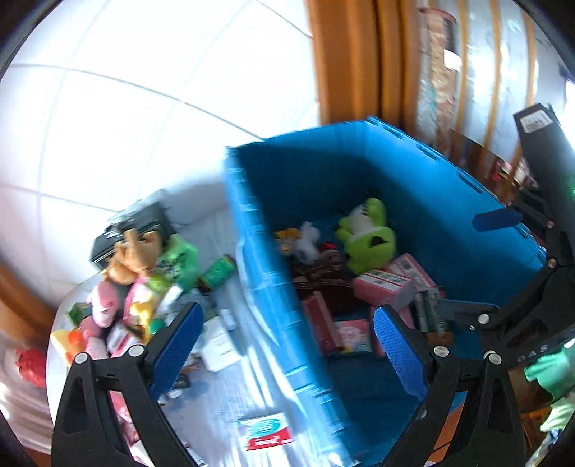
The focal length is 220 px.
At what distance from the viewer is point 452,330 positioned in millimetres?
361

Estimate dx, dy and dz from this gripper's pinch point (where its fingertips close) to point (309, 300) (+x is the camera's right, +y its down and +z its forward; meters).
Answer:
(0.046, 0.089, 0.318)

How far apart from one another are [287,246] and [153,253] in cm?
32.3

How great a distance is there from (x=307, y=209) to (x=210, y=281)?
0.319m

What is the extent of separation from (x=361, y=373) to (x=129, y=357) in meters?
0.417

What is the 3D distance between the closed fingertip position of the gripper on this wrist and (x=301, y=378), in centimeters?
7.9

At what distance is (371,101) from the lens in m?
0.557

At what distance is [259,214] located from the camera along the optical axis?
27.3 cm

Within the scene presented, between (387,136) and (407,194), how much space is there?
145 millimetres

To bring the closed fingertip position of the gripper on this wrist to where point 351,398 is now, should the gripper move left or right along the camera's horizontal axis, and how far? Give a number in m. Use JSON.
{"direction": "right", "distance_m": 0.121}

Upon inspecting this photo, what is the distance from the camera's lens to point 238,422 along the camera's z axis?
330 mm

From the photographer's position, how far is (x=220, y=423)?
0.329m

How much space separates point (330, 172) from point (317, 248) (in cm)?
20.3

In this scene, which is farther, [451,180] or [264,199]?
[264,199]

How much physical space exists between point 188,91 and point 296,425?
818 mm

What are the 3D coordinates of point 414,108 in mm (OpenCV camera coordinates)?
(438, -460, 567)

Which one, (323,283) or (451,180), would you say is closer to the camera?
(451,180)

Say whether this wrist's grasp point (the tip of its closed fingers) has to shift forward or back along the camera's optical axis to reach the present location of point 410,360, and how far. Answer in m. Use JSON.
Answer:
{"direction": "back", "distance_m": 0.057}

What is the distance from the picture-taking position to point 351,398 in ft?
1.078

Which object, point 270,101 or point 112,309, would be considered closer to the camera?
point 112,309

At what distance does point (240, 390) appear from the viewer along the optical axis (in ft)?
1.236

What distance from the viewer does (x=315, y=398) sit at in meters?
0.137

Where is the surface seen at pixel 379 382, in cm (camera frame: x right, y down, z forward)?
(17.7, 27.1, 33.6)

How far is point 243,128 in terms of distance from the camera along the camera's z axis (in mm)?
587

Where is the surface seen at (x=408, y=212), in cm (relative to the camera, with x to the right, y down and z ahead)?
(29.1, -6.9, 47.2)
